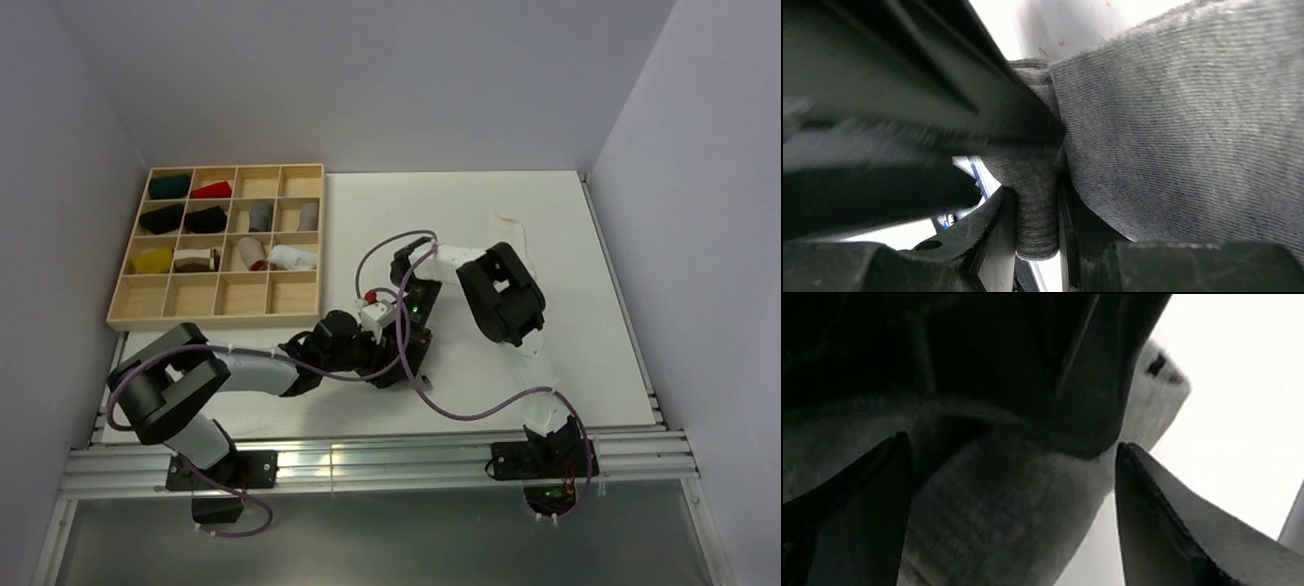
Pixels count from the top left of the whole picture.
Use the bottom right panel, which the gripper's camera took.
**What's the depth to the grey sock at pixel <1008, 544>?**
around 151 millimeters

